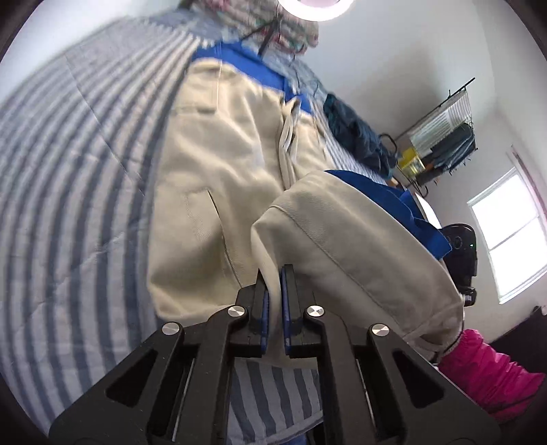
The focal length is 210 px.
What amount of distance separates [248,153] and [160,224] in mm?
117

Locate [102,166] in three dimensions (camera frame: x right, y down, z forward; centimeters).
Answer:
(-14.9, -4.4, 13.4)

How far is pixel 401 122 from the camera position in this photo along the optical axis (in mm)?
2140

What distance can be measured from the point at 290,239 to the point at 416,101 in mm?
2815

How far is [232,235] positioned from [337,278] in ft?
0.302

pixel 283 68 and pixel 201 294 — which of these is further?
pixel 283 68

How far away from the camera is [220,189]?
16.9 cm

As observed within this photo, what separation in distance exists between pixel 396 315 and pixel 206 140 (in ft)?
0.680

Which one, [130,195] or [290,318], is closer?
[290,318]

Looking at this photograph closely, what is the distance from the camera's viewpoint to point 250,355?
0.209ft

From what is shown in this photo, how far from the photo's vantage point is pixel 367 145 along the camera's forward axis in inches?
22.83

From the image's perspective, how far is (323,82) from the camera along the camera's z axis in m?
1.652

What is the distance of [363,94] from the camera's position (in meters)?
1.810

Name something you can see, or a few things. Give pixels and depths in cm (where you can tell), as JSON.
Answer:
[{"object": "window", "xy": [509, 233]}, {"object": "dark garment", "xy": [356, 134], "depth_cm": 56.3}, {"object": "blue-and-white striped quilt", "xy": [79, 178]}, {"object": "clothes rack", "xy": [436, 139], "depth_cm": 192.3}, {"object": "pink sleeve", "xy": [489, 373]}]

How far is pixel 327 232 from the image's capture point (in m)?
0.110

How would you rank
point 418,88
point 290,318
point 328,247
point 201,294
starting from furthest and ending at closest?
point 418,88 → point 201,294 → point 328,247 → point 290,318

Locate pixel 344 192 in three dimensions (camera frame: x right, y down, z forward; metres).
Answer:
(0.041, -0.014, 0.119)

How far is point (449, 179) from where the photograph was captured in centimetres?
264.1
